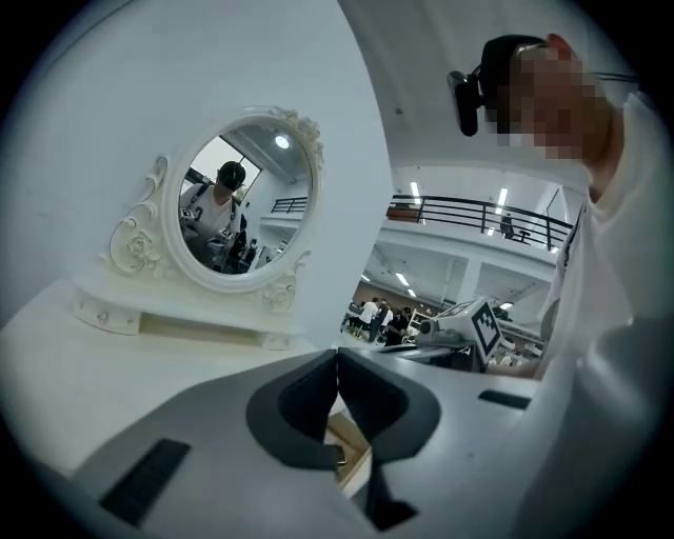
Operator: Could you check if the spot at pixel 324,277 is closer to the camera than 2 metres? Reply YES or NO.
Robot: YES
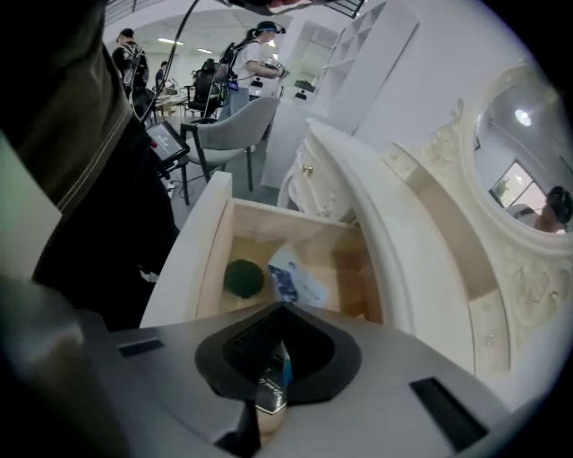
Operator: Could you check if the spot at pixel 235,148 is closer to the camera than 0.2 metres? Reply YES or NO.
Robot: NO
